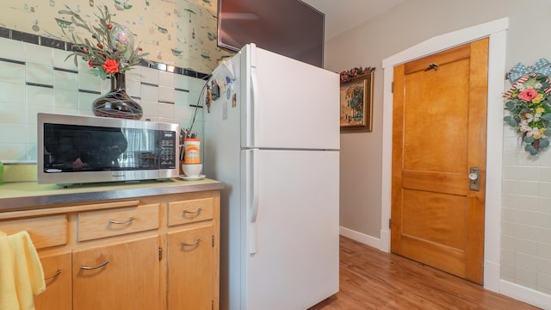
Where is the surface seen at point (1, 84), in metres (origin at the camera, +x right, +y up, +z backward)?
(-1.48, 0.38, -1.21)

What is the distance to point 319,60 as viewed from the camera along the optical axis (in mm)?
2227

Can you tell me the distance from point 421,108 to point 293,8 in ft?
5.16

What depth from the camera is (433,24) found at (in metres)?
2.15

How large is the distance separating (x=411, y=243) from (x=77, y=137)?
282 cm

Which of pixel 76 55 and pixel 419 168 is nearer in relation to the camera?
pixel 76 55

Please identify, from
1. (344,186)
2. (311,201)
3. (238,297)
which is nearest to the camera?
(238,297)

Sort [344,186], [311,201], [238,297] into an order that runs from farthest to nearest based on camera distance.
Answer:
[344,186], [311,201], [238,297]

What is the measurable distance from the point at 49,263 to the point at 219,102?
1.13 m

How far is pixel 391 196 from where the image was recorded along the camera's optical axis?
98.0 inches

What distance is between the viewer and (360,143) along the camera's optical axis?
9.24ft

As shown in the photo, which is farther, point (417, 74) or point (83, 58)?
point (417, 74)

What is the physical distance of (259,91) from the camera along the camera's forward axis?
1.23 meters

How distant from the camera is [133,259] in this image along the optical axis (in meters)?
1.04

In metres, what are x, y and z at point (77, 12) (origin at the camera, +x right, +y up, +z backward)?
(-1.24, 0.89, -1.41)

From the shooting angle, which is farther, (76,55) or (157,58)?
(157,58)

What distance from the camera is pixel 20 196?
32.1 inches

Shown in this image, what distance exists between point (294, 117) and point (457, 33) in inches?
71.4

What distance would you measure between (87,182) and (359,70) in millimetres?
2846

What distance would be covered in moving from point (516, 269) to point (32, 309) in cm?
277

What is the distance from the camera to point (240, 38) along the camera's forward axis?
1687 mm

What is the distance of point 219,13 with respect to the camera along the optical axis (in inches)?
61.7

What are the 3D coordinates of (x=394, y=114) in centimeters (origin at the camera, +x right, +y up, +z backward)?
(130, 44, -245)
